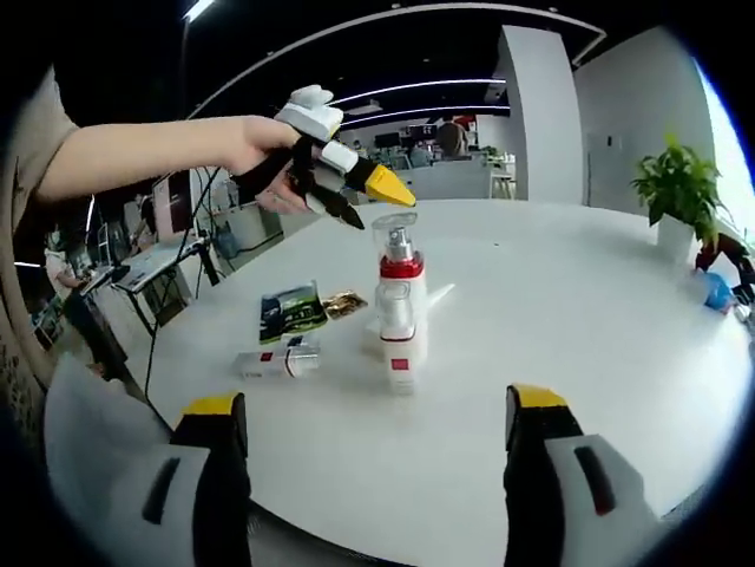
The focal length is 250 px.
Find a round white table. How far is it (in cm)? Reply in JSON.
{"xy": [565, 319], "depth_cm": 27.6}
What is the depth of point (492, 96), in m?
3.722
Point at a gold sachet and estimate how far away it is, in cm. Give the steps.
Pixel: (346, 305)
Opposite edges: (324, 311), (361, 297)
Size in pixels = √((361 - 324)² + (311 - 297)²) = 40 px
Real size ≈ 6.5 cm
Distance = focal length · real size / size in pixels = 250 · 6.5 / 40 = 40.6 cm
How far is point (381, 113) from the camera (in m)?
4.546
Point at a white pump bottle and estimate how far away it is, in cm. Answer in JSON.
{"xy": [400, 277], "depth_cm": 21.3}
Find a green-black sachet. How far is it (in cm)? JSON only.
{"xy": [293, 313], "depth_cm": 40.7}
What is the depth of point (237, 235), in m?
3.347
